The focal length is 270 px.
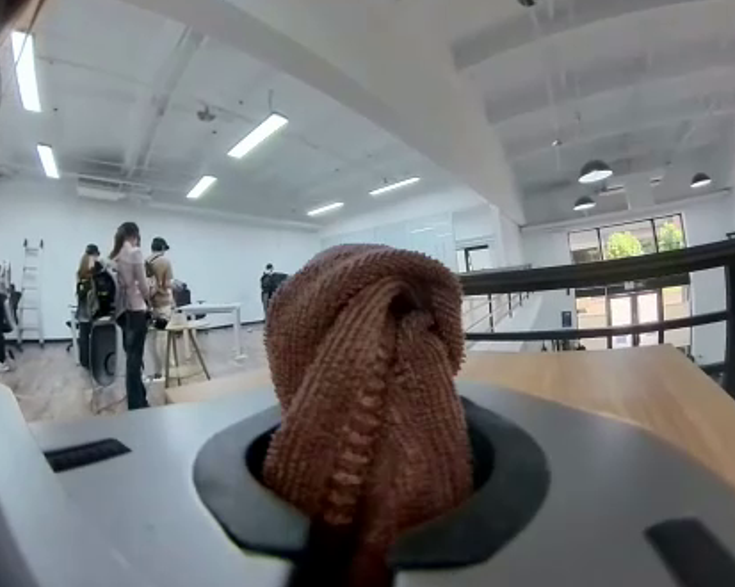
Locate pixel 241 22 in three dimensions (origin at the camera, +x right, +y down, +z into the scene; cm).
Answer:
(-58.4, -116.2, 75.2)

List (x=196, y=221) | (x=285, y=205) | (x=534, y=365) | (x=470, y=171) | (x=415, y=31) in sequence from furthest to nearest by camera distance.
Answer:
(x=285, y=205) > (x=196, y=221) > (x=470, y=171) > (x=415, y=31) > (x=534, y=365)

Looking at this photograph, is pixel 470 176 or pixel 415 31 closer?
pixel 415 31

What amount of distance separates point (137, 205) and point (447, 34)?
6403 mm

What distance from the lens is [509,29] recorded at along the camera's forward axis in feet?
6.52

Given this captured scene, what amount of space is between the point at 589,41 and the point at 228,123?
527.6 cm

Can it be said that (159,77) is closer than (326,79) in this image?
No

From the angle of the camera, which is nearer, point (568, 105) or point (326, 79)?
point (326, 79)

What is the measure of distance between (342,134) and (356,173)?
5.170 ft

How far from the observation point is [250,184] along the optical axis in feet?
18.44

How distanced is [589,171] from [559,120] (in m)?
1.48

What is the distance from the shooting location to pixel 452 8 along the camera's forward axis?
5.864ft

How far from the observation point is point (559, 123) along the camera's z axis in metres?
3.56

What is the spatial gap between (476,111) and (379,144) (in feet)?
6.14

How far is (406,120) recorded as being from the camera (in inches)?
68.71

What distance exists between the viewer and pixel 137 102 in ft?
7.80

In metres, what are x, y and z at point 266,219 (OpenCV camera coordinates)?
(-2.712, -1.885, 6.712)

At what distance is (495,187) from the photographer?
4061 mm

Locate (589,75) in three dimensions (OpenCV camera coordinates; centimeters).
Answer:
(327.3, -295.4, 237.3)

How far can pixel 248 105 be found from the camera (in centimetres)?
304.1

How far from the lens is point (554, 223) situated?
19.490 ft

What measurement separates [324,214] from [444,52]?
4.89 meters

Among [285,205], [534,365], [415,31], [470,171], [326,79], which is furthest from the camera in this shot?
[285,205]
